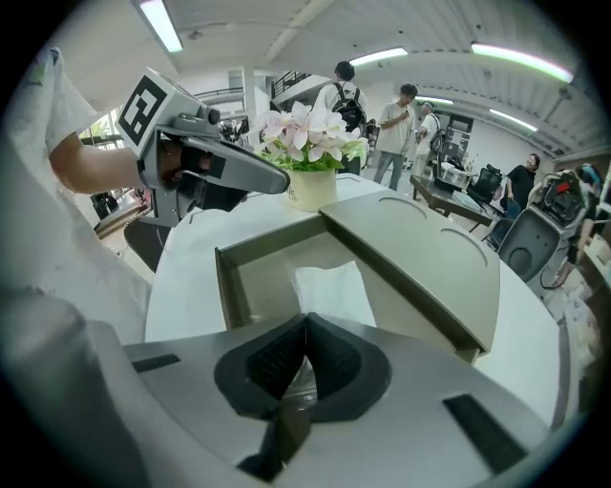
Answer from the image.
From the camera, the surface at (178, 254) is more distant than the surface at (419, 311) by 76 millimeters.
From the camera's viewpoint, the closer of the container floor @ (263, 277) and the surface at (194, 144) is the surface at (194, 144).
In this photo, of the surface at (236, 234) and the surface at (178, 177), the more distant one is the surface at (236, 234).
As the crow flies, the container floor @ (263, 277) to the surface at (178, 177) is 145 millimeters.
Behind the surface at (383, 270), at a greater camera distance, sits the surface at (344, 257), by 40 millimeters.
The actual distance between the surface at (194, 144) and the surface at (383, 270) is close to 216 millimeters.
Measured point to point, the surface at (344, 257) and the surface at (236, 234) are 181 millimeters apart.
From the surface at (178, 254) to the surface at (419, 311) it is 349 millimeters.
